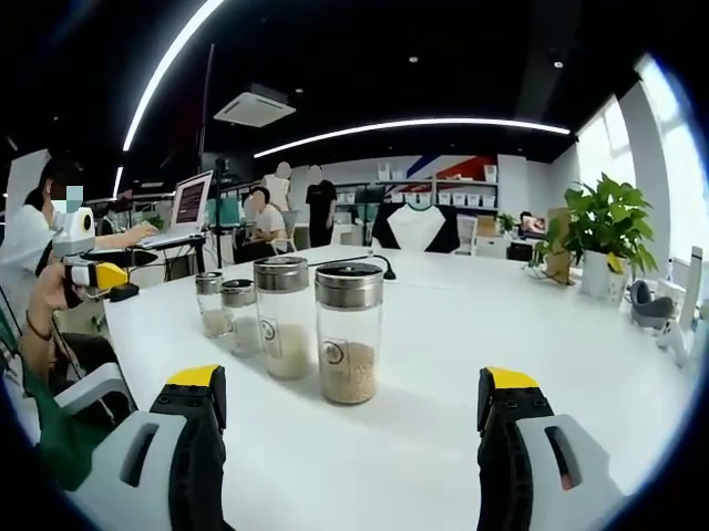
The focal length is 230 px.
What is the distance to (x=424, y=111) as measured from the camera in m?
3.05

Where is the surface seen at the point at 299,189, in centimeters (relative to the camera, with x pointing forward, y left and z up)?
(533.3, 125.6, 182.3)

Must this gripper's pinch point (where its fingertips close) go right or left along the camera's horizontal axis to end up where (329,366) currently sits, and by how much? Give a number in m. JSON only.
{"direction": "left", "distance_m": 0.029}

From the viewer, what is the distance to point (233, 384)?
19.7 cm

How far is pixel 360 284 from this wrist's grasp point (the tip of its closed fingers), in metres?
0.05

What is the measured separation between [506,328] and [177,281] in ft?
2.63

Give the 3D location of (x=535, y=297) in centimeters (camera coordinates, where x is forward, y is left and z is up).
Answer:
(43.9, -44.9, -7.8)

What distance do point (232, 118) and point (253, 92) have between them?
2.568ft

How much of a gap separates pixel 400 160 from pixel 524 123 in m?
2.97

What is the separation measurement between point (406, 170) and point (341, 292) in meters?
5.30

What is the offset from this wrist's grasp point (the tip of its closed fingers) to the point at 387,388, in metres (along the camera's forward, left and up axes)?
(0.078, -0.023, -0.066)

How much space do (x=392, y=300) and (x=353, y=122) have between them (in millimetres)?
4086

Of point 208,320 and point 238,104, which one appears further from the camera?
point 238,104

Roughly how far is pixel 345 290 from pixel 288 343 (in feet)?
0.30

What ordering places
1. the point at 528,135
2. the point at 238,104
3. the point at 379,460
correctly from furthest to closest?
the point at 528,135, the point at 238,104, the point at 379,460

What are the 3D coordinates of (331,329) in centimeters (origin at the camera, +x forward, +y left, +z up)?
(16.8, 1.5, -4.7)

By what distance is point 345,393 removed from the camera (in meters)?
0.18

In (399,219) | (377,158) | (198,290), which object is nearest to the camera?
(198,290)

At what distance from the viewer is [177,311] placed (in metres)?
0.35

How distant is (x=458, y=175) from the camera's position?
4.35m

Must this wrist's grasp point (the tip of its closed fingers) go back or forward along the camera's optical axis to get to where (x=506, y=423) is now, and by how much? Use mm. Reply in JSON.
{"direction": "back", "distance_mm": 76}

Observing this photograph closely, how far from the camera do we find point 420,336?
1.018ft

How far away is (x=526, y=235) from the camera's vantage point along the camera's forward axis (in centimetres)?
237.1

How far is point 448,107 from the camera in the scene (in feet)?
9.23

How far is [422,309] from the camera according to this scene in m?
0.41

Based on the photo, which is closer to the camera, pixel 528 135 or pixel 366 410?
pixel 366 410
